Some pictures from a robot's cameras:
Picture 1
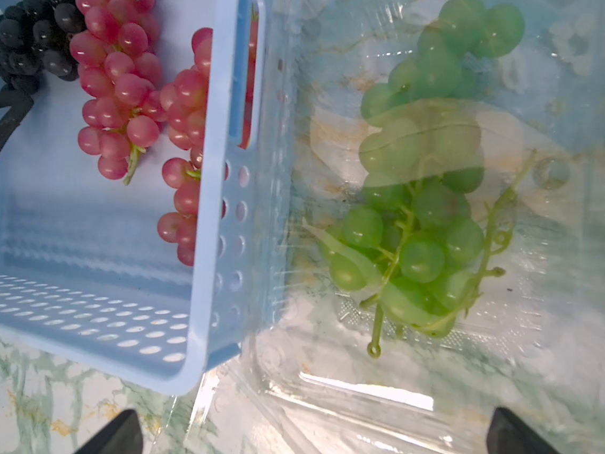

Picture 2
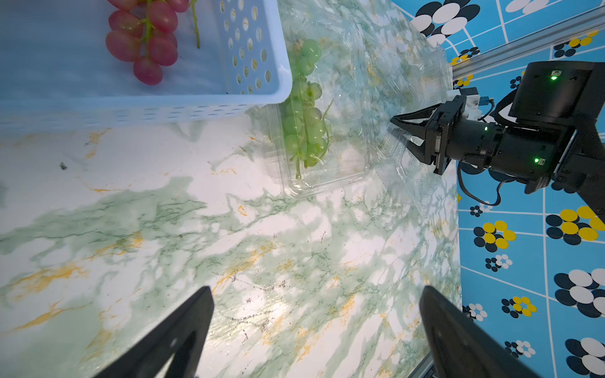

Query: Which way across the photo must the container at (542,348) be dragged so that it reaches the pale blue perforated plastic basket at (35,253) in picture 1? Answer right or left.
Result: left
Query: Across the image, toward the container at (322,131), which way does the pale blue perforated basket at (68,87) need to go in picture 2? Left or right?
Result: right
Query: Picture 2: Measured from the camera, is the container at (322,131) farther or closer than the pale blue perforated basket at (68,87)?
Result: farther
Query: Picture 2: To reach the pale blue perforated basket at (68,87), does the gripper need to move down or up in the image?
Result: up
